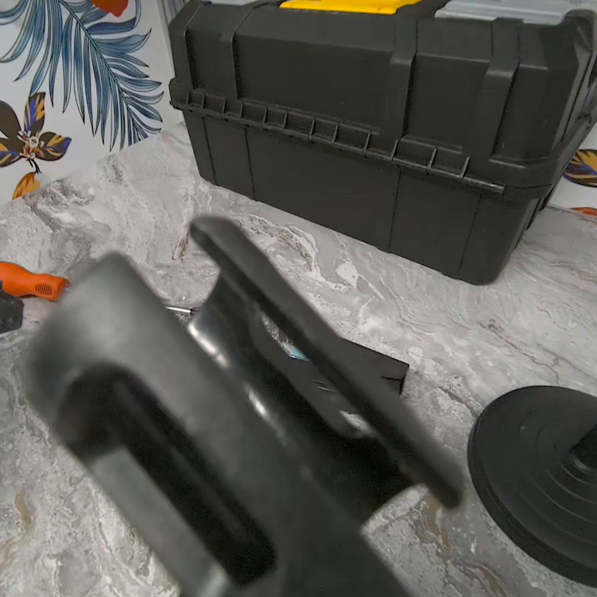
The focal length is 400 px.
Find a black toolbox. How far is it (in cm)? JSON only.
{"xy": [391, 114], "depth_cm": 32.4}
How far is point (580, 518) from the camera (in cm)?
22.2
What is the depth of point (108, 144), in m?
0.717
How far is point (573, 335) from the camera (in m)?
0.332
